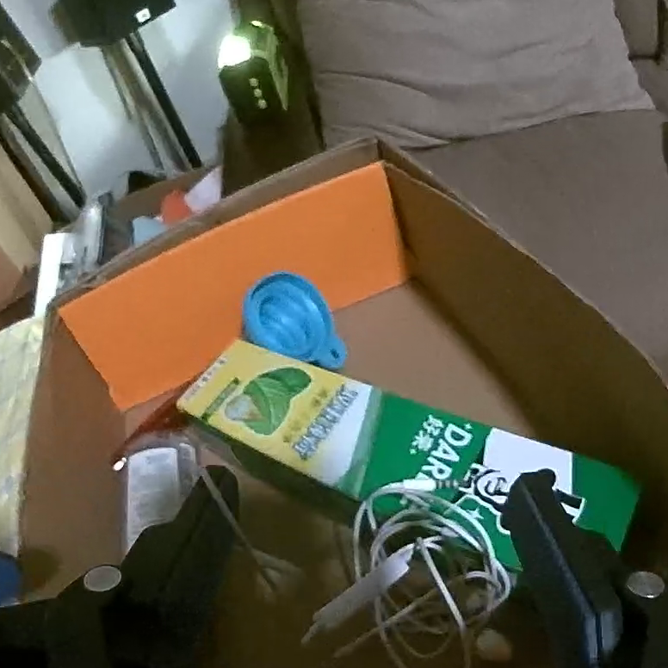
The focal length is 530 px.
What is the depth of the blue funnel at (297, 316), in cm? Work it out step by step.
Actual size: about 6.3 cm
Edges: (244, 300), (337, 329)
Apparent size = sqrt((337 - 244)^2 + (329 - 300)^2) = 97 px
Distance from the camera = focal length * actual size / apparent size = 530 * 6.3 / 97 = 34.4 cm
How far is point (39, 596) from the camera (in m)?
0.16
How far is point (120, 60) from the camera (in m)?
0.89
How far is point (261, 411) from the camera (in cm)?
26.1
